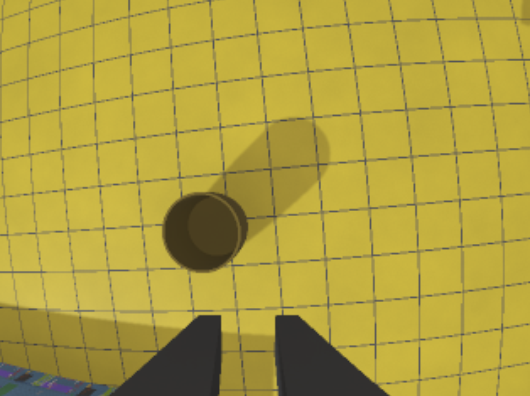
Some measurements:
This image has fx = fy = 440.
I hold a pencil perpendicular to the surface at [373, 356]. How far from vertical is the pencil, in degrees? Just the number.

0

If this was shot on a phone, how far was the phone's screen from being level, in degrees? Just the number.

7

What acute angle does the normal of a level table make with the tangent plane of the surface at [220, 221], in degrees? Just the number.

90

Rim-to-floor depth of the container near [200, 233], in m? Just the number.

0.04

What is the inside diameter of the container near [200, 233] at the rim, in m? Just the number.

0.04

